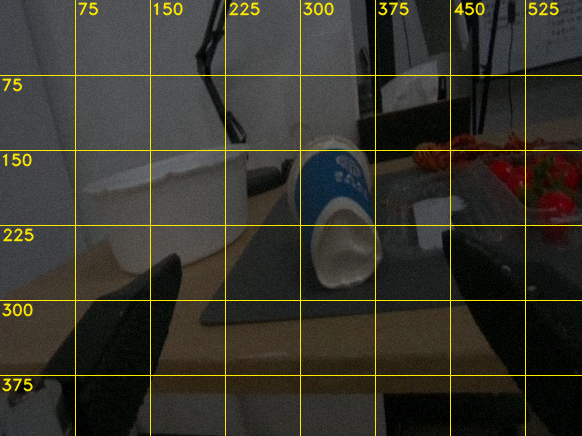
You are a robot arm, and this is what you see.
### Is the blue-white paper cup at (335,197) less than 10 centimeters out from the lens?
No.

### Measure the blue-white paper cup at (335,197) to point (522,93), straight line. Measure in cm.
295.0 centimeters.

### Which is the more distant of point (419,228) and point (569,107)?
Point (569,107).

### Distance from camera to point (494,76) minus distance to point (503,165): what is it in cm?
197.1 centimeters.

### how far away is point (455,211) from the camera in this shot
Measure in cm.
34.6 centimeters.

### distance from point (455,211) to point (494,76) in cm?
252.7 centimeters.

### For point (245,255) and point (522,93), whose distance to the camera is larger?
Point (522,93).

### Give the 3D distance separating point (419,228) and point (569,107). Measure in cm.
299.6 centimeters.

